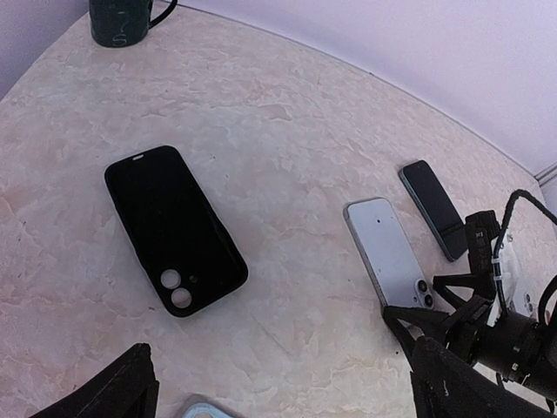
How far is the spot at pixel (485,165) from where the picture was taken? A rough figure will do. 53 centimeters
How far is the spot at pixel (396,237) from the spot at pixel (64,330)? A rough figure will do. 34 centimeters
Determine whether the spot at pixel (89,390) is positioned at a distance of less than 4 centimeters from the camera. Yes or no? no
